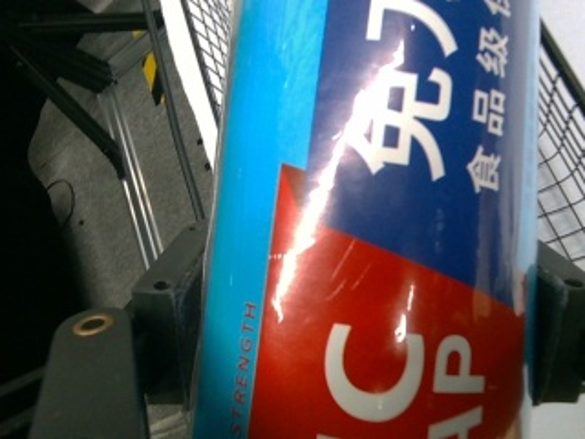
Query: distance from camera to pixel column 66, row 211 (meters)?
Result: Looks like 1.276 meters.
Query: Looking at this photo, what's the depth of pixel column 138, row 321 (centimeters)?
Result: Estimated at 7.5 centimeters.
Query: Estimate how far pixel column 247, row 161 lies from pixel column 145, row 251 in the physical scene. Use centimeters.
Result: 112.2 centimeters
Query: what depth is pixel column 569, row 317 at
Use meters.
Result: That's 0.069 meters.
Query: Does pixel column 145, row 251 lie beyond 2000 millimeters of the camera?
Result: no
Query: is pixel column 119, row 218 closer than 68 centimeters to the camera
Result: no
